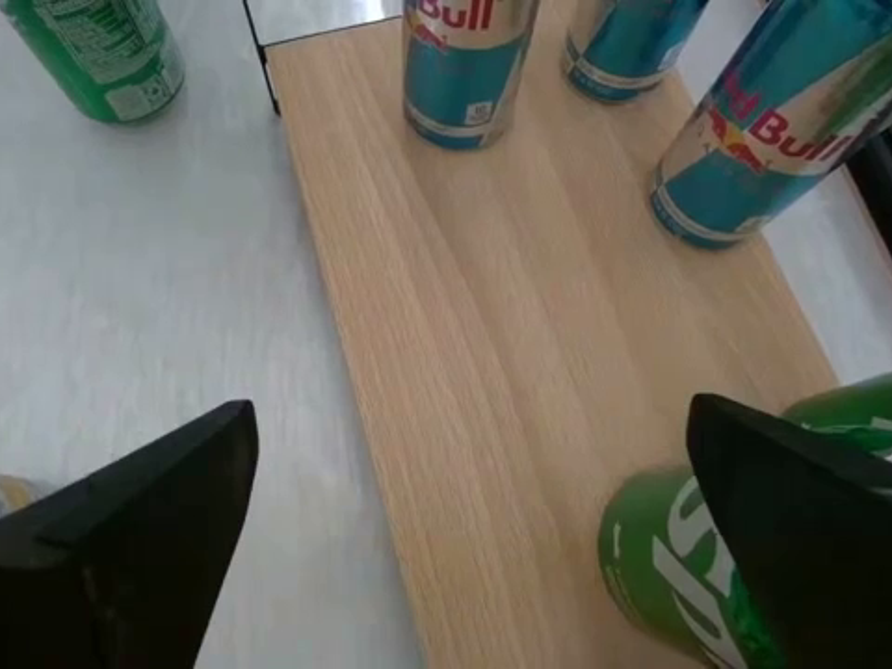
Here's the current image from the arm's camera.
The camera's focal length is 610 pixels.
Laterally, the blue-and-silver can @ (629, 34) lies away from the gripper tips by 79 millimetres right.
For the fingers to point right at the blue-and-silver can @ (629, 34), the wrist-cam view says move up.
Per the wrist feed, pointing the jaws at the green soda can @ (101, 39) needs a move up.
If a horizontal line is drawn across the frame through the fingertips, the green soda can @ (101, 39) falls above it.
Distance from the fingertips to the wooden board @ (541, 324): 154 millimetres.
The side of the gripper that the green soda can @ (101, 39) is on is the left.
